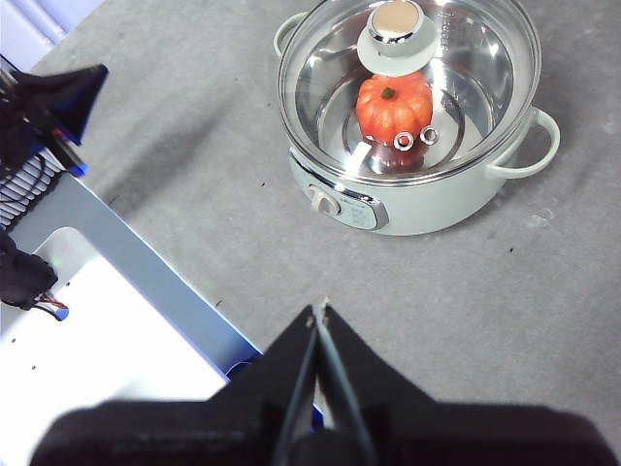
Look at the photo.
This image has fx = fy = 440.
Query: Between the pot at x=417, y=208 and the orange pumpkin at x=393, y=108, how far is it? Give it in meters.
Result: I get 0.106 meters.
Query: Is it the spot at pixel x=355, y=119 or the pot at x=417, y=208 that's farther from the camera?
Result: The spot at pixel x=355, y=119 is further.
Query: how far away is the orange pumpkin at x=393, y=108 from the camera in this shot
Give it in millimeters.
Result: 435 millimeters, roughly.
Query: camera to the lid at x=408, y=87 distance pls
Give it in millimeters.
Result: Depth: 435 millimeters.
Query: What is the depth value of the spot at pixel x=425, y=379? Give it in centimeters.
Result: 43.7 centimeters from the camera.
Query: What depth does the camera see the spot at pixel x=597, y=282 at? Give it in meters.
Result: The camera is 0.437 meters from the spot at pixel x=597, y=282.
